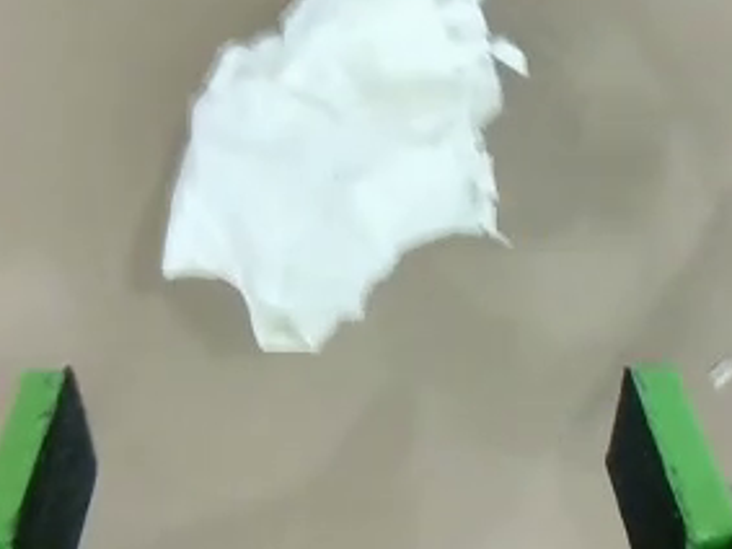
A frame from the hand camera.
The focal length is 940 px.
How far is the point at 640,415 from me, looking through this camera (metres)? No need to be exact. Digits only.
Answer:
0.13
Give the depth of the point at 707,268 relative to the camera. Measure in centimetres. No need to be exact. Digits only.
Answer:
21
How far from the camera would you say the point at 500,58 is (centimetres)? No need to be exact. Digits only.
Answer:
18
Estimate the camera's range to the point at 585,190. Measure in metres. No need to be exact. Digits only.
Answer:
0.20
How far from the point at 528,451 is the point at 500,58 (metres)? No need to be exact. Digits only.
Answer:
0.11
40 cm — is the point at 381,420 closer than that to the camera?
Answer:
yep
